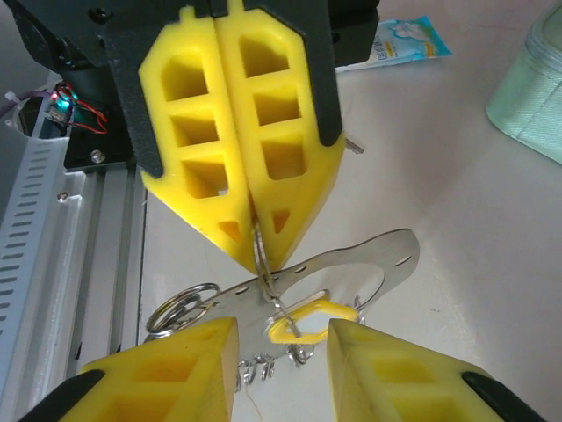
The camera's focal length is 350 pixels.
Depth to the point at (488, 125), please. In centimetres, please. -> 37
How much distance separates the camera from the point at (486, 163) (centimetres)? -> 34
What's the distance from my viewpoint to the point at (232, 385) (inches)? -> 3
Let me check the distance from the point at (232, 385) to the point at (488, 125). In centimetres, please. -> 39
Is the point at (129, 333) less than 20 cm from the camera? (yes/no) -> No.
